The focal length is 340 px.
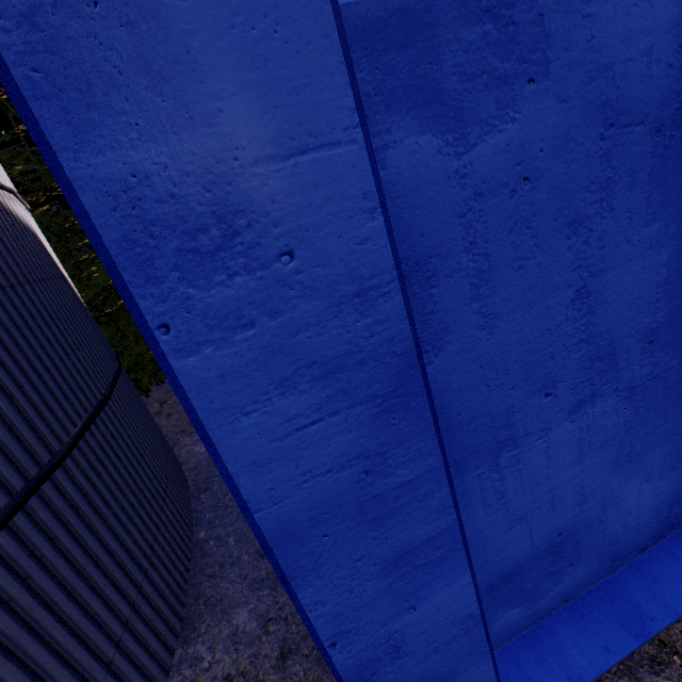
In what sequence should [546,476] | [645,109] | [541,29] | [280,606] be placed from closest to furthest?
[541,29], [645,109], [546,476], [280,606]

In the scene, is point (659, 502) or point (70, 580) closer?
point (70, 580)

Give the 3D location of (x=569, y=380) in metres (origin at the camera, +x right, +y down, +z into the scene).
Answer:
(1.71, 0.30, 2.55)

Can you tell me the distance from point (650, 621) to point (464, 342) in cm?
342

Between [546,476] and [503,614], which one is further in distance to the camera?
[503,614]

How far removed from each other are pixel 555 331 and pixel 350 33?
2134mm

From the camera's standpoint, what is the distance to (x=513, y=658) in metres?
3.18

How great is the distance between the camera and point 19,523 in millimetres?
2922

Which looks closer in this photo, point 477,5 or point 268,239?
point 268,239

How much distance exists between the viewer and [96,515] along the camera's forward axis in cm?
373

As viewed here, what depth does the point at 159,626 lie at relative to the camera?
13.3 feet

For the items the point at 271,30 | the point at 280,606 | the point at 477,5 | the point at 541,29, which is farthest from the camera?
the point at 280,606

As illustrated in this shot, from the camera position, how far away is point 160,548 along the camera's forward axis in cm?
466

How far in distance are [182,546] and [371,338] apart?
5.67m

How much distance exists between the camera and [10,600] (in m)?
2.66

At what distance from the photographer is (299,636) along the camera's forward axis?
3.91m

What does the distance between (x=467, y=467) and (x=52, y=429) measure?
4101 millimetres

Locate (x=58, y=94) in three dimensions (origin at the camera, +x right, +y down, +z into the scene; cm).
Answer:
(-76, -66, 92)

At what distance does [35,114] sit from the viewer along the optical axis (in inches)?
36.0

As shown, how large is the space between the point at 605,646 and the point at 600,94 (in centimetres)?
440

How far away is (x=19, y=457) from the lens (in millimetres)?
3119

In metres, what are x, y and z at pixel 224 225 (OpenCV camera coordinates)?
(-0.38, -0.38, 1.12)

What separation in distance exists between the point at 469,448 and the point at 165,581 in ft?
14.7
